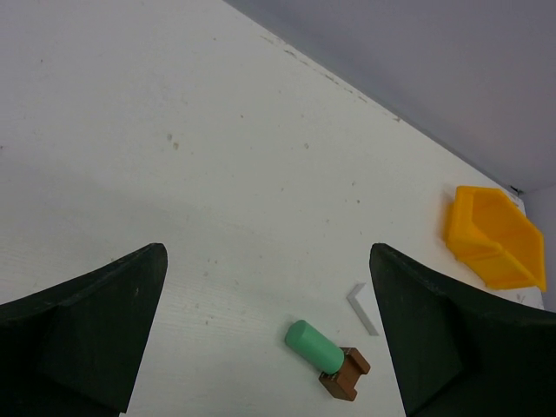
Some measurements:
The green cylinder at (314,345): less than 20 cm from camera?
no
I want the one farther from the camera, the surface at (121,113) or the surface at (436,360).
surface at (121,113)
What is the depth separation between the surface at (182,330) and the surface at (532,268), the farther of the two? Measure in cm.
27.7
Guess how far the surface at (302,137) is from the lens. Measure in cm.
45.9
